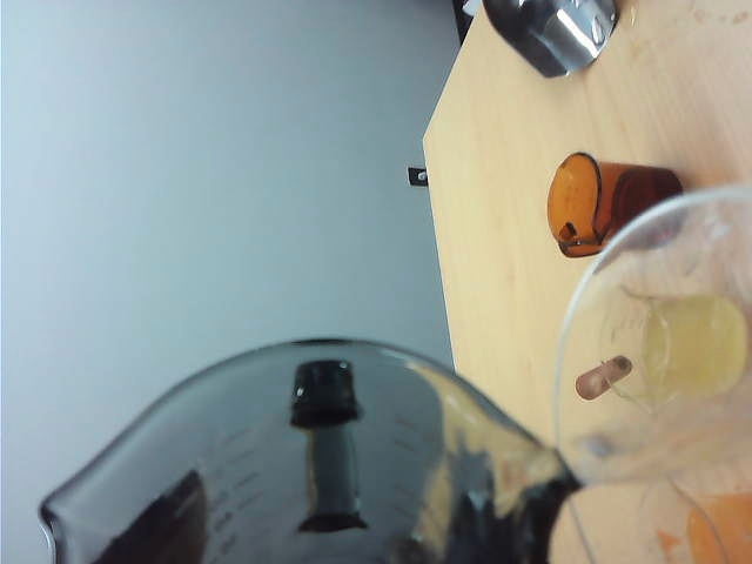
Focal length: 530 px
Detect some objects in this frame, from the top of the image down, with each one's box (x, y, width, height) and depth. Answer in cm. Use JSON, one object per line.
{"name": "shiny metal cup", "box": [484, 0, 133, 78], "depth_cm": 43.8}
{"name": "glass with orange contents", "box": [548, 153, 135, 104], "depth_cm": 32.6}

